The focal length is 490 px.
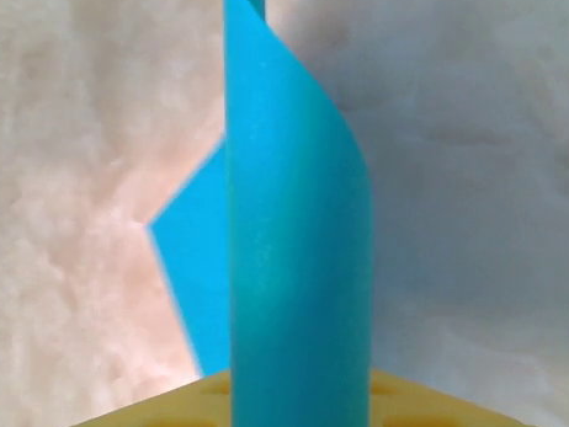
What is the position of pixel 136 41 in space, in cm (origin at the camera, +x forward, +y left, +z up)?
(25.8, 7.9, 9.2)

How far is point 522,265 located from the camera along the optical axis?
12.7 cm

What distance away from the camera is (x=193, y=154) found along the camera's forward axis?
220 millimetres

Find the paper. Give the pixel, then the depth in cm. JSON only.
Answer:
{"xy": [298, 260], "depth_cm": 5.1}

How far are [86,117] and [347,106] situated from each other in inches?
7.26

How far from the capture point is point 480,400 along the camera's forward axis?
0.433ft

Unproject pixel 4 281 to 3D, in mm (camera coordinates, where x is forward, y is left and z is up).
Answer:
(349, 199, -48)

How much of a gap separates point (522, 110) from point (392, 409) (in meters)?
0.095

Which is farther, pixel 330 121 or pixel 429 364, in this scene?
pixel 429 364

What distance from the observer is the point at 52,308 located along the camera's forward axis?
299mm

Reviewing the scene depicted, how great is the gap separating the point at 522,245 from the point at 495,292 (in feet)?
0.049

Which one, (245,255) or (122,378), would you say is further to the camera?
(122,378)

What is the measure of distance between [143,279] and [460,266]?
0.157 m

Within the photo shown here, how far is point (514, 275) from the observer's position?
12.8 centimetres

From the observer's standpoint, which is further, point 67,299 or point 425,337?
point 67,299

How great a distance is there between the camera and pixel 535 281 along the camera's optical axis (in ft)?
0.410

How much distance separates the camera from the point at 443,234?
5.58 inches

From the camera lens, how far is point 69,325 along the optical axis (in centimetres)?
28.4
